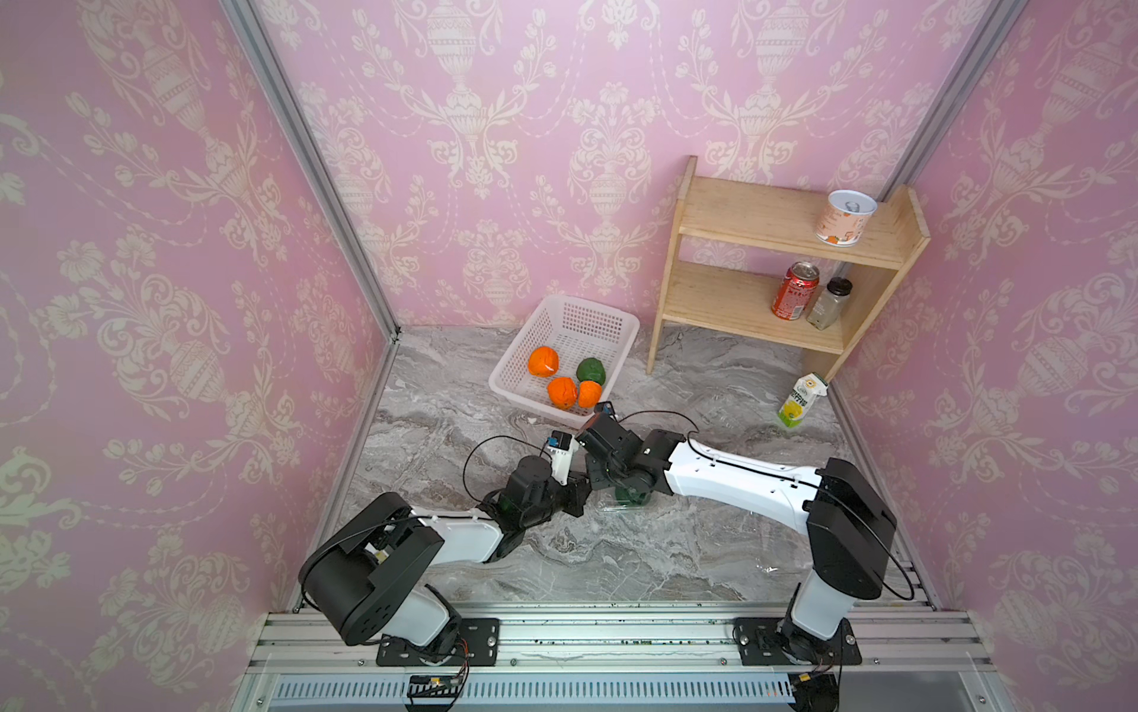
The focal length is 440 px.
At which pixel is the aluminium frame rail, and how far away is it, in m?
(558, 657), 0.741 m
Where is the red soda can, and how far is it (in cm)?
(791, 298), 89.8 cm
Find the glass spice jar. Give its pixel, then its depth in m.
(824, 313), 0.898 m
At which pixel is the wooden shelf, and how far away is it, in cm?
(796, 305), 90.4 cm
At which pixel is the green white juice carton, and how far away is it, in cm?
(807, 390), 93.5 cm
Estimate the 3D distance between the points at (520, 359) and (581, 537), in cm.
44.0
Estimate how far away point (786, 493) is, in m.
0.484
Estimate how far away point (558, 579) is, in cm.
82.3
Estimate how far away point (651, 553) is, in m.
0.852
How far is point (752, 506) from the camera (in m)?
0.521
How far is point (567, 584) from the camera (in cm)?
81.7
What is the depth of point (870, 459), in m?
1.028
